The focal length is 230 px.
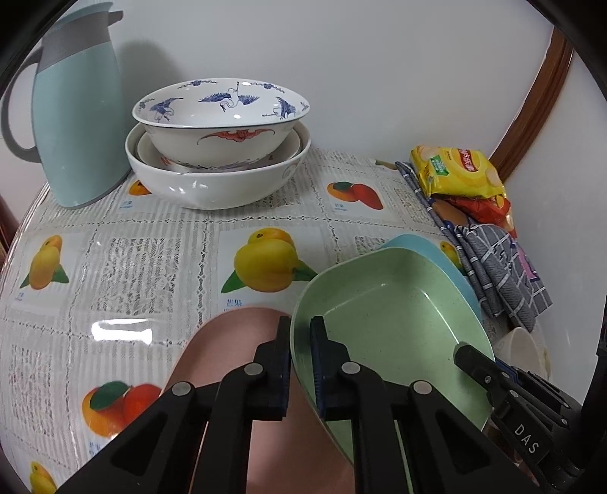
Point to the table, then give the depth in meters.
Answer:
(125, 266), 0.162 meters

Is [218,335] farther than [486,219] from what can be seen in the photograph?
No

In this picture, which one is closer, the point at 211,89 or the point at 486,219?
the point at 211,89

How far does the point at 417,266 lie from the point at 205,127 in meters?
0.18

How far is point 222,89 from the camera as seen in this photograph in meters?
0.23

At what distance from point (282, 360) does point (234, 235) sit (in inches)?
5.73

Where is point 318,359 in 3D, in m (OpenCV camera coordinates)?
(0.007, 0.037, 0.086)

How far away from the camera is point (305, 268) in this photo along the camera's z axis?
20.6 centimetres

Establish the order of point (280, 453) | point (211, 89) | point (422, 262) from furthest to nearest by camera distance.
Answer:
point (211, 89) > point (422, 262) > point (280, 453)

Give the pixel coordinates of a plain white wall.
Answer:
[379, 68]

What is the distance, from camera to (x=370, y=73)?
26.0 cm

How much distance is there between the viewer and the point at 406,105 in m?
0.31

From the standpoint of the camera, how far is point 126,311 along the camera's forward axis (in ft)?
0.47

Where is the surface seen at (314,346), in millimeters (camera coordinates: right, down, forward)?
(7, 35, 96)

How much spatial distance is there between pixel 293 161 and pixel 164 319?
0.16 metres

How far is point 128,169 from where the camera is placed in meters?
0.22

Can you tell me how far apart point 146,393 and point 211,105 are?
1.035 feet

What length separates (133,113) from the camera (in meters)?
0.13

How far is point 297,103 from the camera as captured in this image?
211 mm
